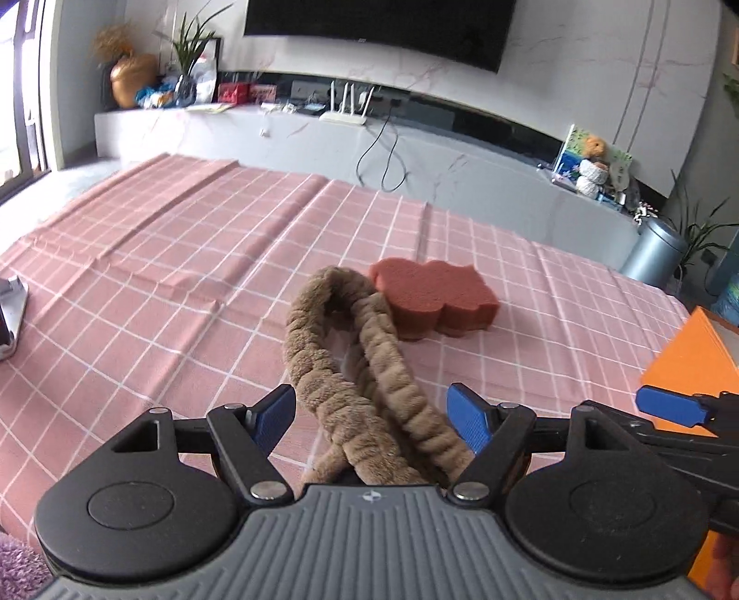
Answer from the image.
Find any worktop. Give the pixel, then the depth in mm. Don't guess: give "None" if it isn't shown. x=162, y=277, 295mm
